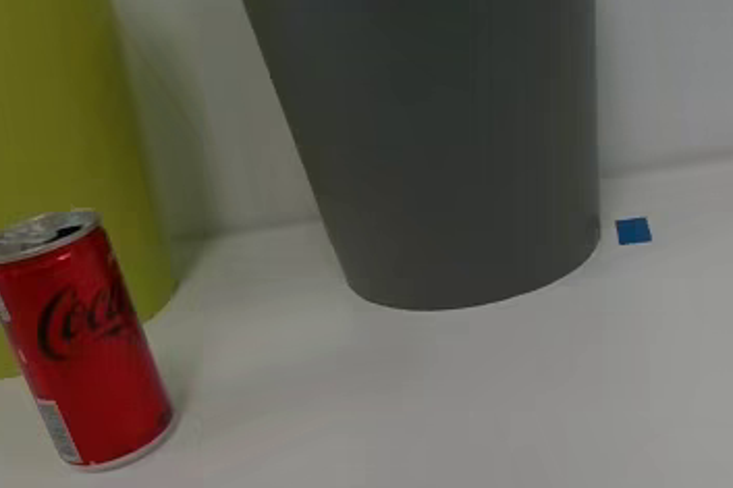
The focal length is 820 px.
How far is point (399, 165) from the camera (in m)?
0.399
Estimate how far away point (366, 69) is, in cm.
37.6
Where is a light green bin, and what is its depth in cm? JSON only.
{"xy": [34, 133], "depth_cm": 41.9}
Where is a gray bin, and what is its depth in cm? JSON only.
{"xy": [437, 69], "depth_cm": 37.3}
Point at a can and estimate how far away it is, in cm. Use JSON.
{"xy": [73, 341], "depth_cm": 32.8}
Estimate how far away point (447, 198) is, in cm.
40.5
